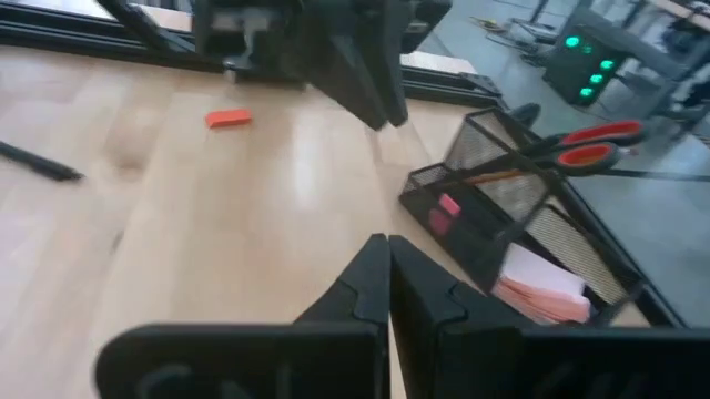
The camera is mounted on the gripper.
I'd like the distance from the camera to pixel x=122, y=43.
Answer: 451 mm, roughly.
Pixel x=634, y=181 nearer to the lens than pixel x=102, y=245?
Answer: Nope.
Pixel x=500, y=47 farther than pixel x=531, y=202 by?
Answer: Looks like 3286 mm.
Quick one: depth of pixel x=236, y=137?
Answer: It's 402 mm away.
Pixel x=33, y=357 and pixel x=236, y=137: distance?
Answer: Around 255 mm.
What's the depth of pixel x=33, y=357 in this frame?
Answer: That's 216 mm.
